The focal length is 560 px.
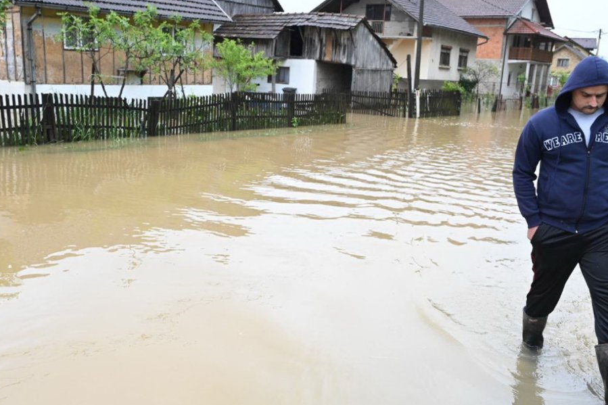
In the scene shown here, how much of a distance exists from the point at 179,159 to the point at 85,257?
238 inches

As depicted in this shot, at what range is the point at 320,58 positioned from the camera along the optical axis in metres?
24.6

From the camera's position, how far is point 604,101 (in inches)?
137

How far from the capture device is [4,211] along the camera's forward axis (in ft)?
23.3

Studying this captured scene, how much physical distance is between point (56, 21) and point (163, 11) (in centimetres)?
390

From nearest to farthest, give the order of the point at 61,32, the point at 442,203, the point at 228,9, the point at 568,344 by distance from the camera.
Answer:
1. the point at 568,344
2. the point at 442,203
3. the point at 61,32
4. the point at 228,9

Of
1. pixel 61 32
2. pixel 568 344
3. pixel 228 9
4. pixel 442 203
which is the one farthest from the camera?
pixel 228 9

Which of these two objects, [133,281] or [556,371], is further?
[133,281]

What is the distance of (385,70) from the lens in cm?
2600

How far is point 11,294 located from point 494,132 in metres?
19.1

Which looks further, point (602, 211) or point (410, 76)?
point (410, 76)

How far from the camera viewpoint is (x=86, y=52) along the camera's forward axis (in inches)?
654

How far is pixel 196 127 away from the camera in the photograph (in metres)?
15.5

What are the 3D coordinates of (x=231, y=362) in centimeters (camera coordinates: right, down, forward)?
(-49, 106, 377)

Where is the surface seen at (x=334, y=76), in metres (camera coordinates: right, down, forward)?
(1.44, -6.02, 26.57)

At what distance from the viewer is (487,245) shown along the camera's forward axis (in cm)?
680

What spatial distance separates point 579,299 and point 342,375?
2.74 metres

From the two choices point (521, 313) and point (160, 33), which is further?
point (160, 33)

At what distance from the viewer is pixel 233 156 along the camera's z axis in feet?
40.3

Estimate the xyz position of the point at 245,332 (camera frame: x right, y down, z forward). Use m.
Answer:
(-0.44, 0.96, 4.20)

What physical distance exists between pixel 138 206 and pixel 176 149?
530 cm

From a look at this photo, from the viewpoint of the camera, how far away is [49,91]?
16.1m

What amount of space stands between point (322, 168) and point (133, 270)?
21.3 feet
